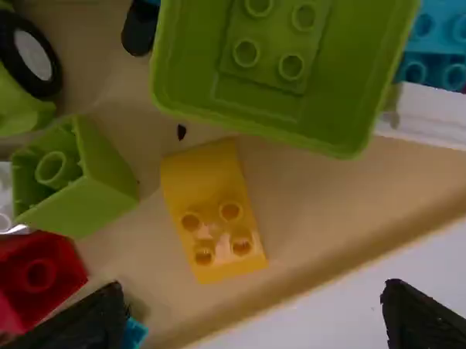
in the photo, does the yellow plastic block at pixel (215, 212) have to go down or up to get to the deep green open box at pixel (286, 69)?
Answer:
Up
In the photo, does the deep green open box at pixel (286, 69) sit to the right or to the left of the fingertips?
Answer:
Right
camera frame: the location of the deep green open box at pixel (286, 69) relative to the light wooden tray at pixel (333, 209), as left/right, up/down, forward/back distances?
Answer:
2.7 cm to the left / 5.2 cm up / 4.2 cm back
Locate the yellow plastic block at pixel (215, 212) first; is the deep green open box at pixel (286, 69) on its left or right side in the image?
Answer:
Right
